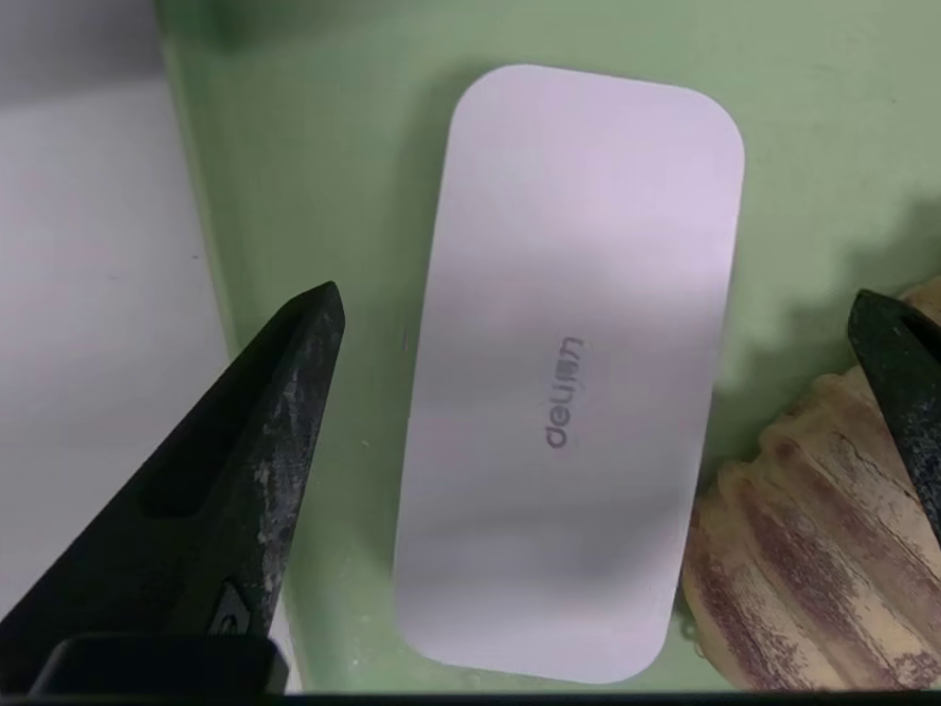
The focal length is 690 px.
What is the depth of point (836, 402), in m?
0.15
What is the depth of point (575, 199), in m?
0.14
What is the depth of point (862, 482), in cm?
13.5
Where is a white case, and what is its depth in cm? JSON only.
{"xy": [553, 536], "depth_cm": 14.5}
